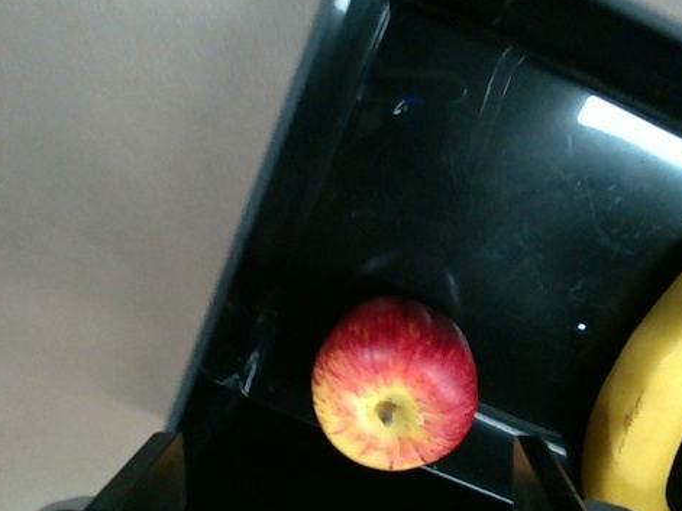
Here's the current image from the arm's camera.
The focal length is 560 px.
(1) Work out how far the apple at x=396, y=382 is from the camera's viewpoint.
Solution: The camera is separated from the apple at x=396, y=382 by 228 mm.
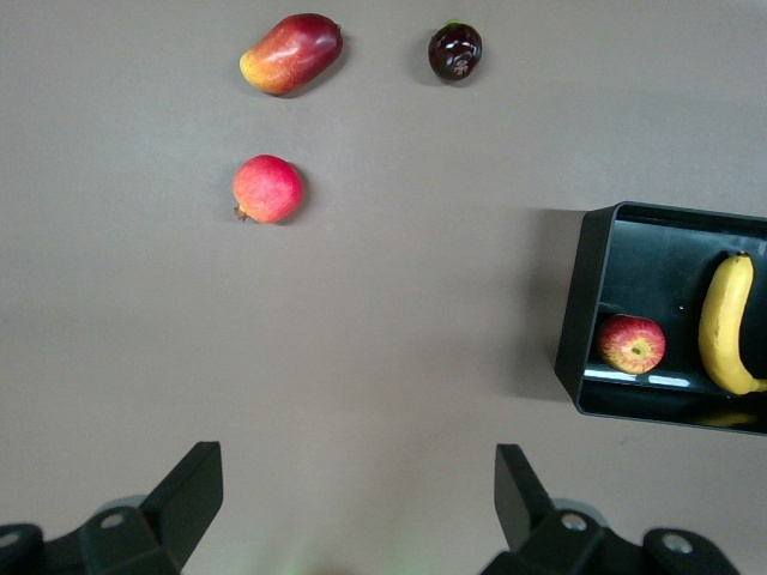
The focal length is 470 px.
(2) Work out how far the box at x=574, y=336 is from the camera's viewpoint.
Solution: The camera is separated from the box at x=574, y=336 by 566 mm.
